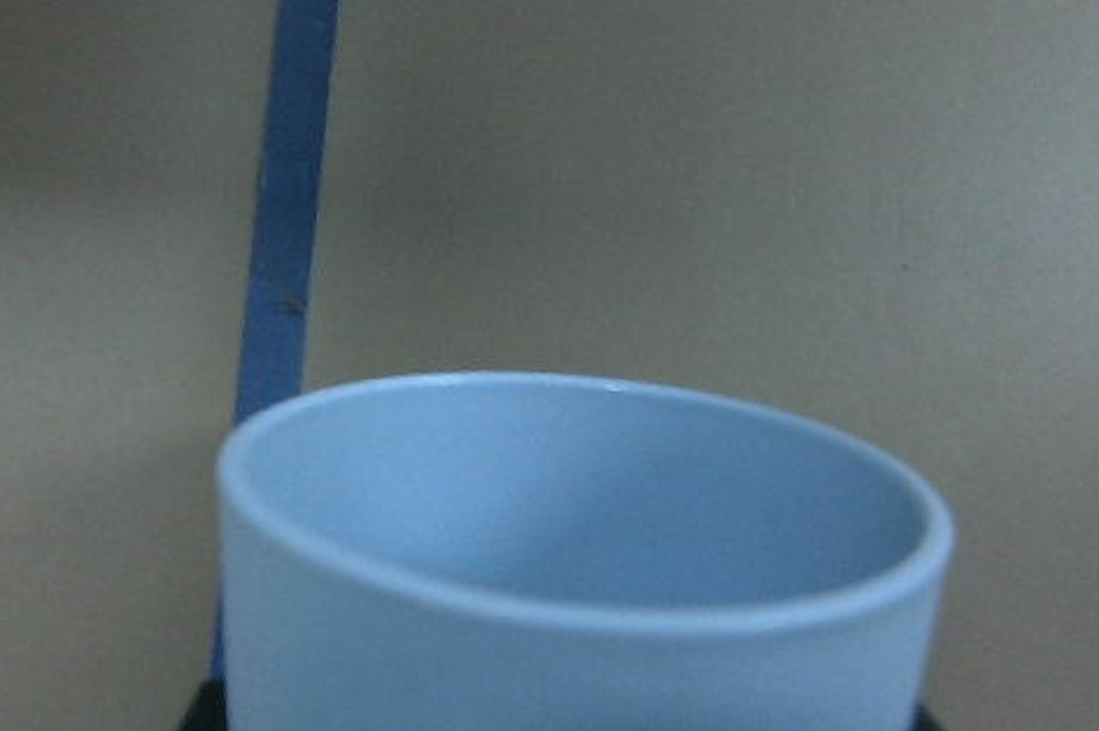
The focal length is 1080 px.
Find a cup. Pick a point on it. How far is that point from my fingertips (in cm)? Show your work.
Where the fingertips would meet: at (541, 711), depth ≈ 16.0 cm
Cup: at (573, 646), depth ≈ 11.0 cm
Ahead = object depth − fingertip depth = 11.0 − 16.0 = -5.0 cm
Right of the fingertips ≈ -0.1 cm
Down from the fingertips ≈ -2.5 cm
Distance = √(ahead² + right² + down²) = √((-5.0)² + (-0.1)² + (-2.5)²) = 5.6 cm
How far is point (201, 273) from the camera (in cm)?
18.1
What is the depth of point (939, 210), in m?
0.20
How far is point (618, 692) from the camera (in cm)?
11.0
